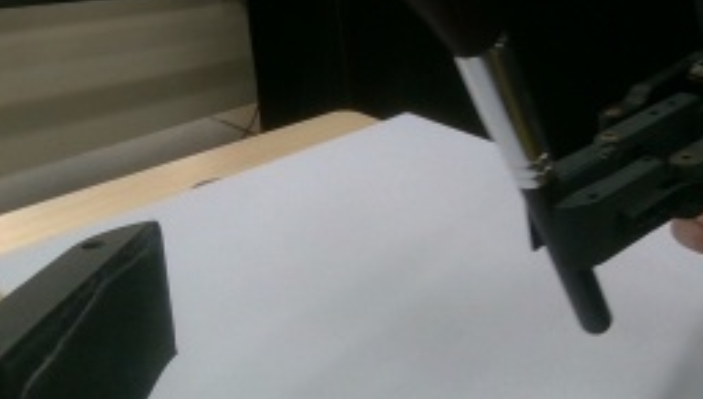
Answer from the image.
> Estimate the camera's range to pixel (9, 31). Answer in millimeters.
1359 millimeters.
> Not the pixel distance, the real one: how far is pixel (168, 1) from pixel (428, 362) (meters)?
1.531 meters.
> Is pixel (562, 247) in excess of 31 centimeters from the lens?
No.
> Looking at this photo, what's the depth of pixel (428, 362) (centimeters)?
32.7 centimeters.
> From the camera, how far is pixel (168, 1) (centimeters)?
161.9 centimeters.
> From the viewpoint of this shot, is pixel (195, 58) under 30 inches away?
No.
